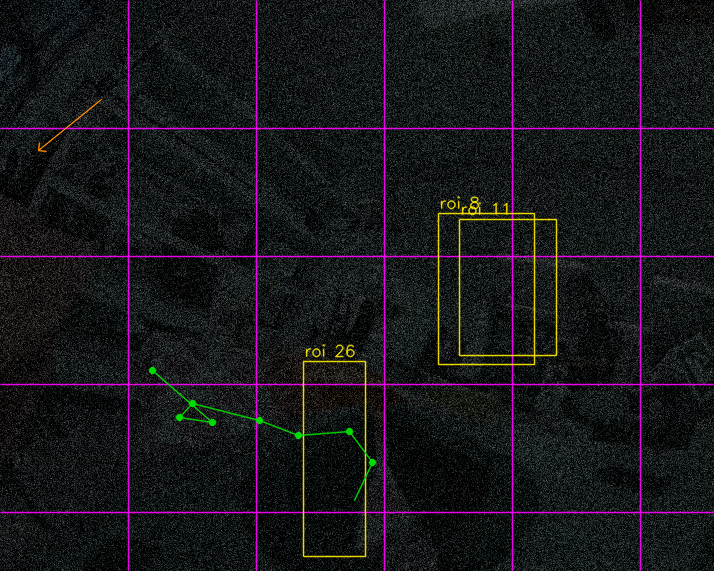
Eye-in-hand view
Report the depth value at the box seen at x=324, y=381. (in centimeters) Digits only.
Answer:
40
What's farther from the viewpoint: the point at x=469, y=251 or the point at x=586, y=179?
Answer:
point at x=469, y=251
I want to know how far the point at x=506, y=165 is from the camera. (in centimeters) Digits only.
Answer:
197
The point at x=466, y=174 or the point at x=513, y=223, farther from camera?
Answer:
point at x=513, y=223
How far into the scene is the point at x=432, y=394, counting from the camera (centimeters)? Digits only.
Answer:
175
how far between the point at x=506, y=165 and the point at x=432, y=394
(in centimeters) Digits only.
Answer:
230
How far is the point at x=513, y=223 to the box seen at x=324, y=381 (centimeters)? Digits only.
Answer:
339
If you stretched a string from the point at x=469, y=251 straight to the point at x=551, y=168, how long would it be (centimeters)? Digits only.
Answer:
233
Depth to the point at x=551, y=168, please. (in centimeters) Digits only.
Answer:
169
